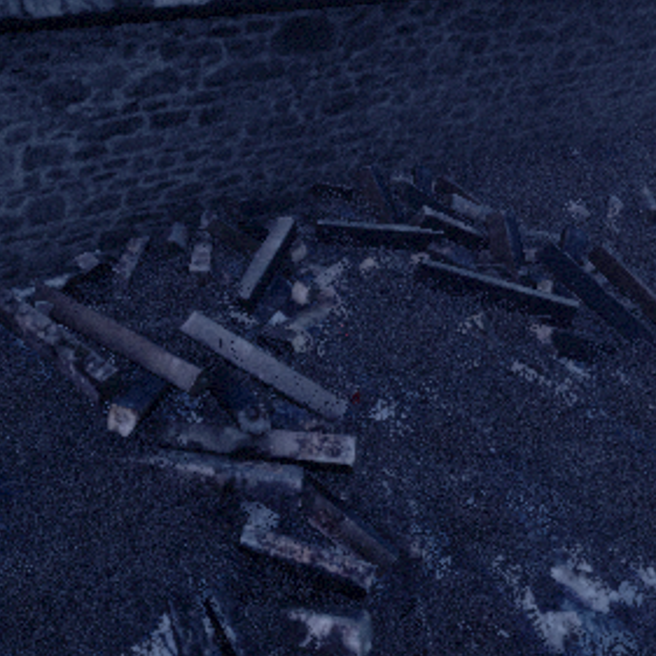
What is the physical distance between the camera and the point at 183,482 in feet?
17.8

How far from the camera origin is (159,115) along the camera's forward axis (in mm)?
6052

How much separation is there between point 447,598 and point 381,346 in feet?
7.25

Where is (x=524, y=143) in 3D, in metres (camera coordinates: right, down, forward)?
(2.46, -2.47, 10.31)

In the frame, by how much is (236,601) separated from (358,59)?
487 centimetres

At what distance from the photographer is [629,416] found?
7.82 metres

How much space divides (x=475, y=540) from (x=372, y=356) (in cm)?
175

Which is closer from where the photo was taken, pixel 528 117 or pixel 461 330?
pixel 461 330

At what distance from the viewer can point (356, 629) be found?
5.01 meters

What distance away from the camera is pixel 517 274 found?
8.23 meters

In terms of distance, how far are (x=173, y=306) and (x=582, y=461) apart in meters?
3.74

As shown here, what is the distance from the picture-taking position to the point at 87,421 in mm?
5642

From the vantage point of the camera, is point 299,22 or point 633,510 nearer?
point 299,22

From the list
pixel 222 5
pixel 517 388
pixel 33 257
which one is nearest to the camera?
pixel 222 5

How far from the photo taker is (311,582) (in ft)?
17.7

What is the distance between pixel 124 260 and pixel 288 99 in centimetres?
216

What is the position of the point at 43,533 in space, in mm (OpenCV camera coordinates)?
(-1924, 1369, 4903)

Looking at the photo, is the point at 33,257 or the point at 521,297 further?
the point at 521,297

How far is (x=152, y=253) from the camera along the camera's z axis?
701 cm

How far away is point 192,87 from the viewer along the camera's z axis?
6.05m

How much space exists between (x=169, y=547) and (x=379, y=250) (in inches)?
171

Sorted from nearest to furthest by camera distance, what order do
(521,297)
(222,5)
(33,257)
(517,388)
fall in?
(222,5), (33,257), (517,388), (521,297)

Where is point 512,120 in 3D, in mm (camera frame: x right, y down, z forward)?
(2187, -2621, 9676)
